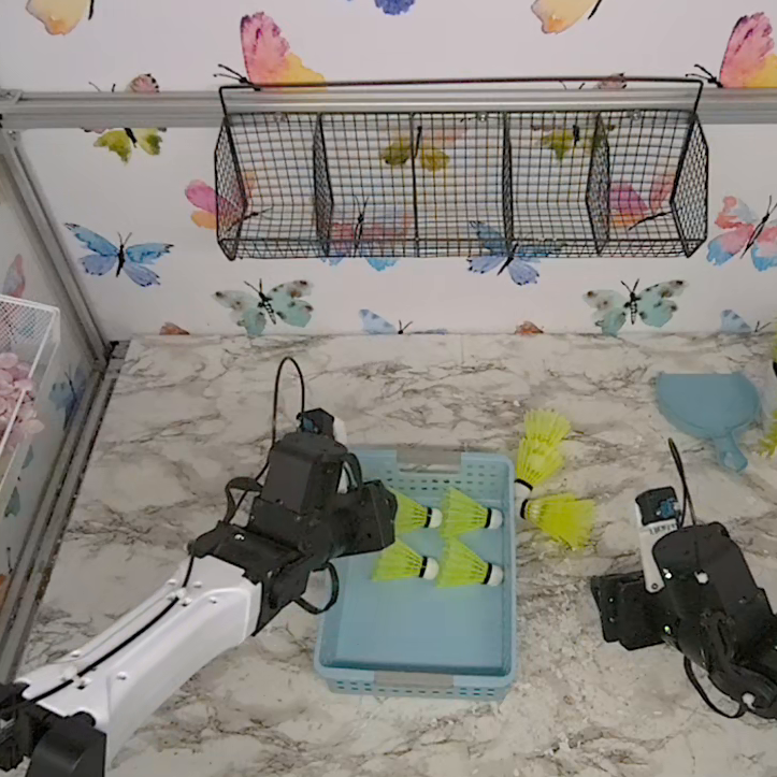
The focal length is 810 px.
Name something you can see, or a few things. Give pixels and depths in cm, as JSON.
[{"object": "yellow shuttlecock", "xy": [458, 565], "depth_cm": 95.8}, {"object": "yellow shuttlecock bottom", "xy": [460, 515], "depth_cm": 100.5}]
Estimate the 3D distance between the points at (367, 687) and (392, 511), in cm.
19.3
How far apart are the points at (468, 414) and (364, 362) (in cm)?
18.4
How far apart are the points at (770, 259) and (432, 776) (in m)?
0.83
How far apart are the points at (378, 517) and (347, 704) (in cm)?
24.8
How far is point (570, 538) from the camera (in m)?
1.00
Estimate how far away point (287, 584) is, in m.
0.64
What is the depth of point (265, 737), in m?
0.87
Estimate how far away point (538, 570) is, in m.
1.00
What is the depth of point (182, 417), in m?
1.16
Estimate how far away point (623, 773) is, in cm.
84.6
